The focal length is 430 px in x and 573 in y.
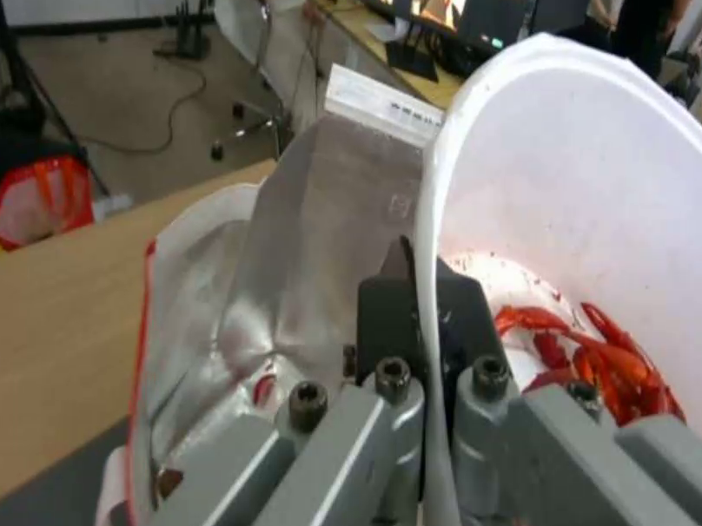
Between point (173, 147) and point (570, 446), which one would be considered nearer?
point (570, 446)

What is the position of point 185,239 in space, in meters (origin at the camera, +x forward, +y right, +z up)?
(0.308, -0.118, 0.013)

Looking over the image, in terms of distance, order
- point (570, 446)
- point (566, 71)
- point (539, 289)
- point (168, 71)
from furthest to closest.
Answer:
point (168, 71) → point (539, 289) → point (566, 71) → point (570, 446)

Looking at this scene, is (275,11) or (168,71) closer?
(275,11)

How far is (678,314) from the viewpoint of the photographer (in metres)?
0.208

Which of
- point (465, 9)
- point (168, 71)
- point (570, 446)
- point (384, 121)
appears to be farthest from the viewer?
point (168, 71)

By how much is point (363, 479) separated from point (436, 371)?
0.035 metres

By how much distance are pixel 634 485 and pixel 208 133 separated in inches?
96.47

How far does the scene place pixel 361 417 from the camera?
0.084m

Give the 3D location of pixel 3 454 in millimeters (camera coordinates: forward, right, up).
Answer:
(457, -363, -151)

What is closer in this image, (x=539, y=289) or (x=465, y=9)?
(x=539, y=289)

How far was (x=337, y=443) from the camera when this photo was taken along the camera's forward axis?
0.079m

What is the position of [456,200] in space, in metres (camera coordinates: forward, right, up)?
(0.201, 0.051, 0.023)

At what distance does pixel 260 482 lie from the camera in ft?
0.262

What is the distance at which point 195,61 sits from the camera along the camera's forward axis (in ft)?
8.883

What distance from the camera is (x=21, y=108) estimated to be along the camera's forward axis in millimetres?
1869

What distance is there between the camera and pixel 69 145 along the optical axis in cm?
173.2

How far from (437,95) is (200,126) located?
150.4 centimetres

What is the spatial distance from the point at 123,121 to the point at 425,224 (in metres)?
2.408

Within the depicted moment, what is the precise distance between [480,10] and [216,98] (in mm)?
1725

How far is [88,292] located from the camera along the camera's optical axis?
0.597m

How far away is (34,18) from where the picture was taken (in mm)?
2358

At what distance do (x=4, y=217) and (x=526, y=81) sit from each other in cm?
154.5
